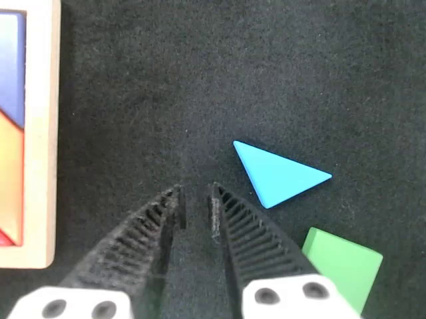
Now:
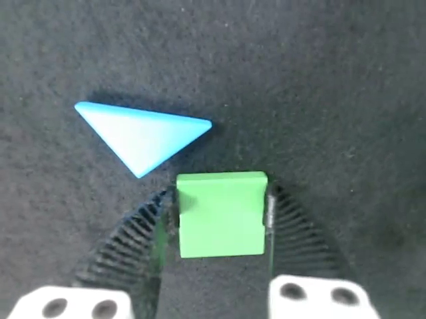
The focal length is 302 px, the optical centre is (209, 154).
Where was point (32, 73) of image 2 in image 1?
[202, 114]
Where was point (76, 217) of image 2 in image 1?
[194, 238]
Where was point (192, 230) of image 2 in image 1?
hidden
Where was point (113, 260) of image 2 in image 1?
moved
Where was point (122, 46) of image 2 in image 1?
[273, 109]
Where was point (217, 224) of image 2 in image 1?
[323, 261]
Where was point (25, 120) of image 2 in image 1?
[184, 148]
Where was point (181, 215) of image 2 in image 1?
hidden
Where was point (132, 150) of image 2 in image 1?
[268, 184]
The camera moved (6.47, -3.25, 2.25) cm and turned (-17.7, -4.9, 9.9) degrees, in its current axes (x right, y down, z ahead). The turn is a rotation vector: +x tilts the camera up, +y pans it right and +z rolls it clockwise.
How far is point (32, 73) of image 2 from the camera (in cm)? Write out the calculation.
Match in image 1: (202, 114)
Lens distortion: small
With the camera's turn undone = (202, 114) rotated by (17.7, 4.9, -9.9) degrees = (212, 12)
Disparity in x = 212 - 32 = 180 px
Pixels from centre = 212 - 209 = 3 px
Depth = (focal length × move right - pixels from centre × move ahead) / disparity = (302 × 6.47 - 3 × 2.25) / 180 = (1953.94 - 6.75) / 180 = 1947.19 / 180 = 10.8 cm
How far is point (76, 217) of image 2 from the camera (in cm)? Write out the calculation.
Match in image 1: (194, 238)
Lens distortion: small
With the camera's turn undone = (194, 238) rotated by (17.7, 4.9, -9.9) degrees = (226, 142)
Disparity in x = 226 - 76 = 150 px
Pixels from centre = 226 - 209 = 17 px
Depth = (focal length × move right - pixels from centre × move ahead) / disparity = (302 × 6.47 - 17 × 2.25) / 150 = (1953.94 - 38.25) / 150 = 1915.69 / 150 = 12.8 cm
